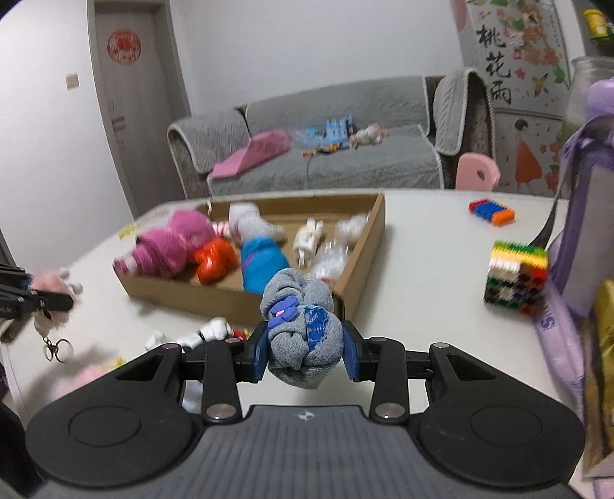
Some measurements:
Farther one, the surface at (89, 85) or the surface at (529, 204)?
The surface at (89, 85).

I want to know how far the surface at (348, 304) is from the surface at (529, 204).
396 mm.

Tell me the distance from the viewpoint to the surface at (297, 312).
125 mm.

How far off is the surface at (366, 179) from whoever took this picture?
1081 mm.

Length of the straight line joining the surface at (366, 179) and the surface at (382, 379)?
1093 mm.

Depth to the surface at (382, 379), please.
71 mm.

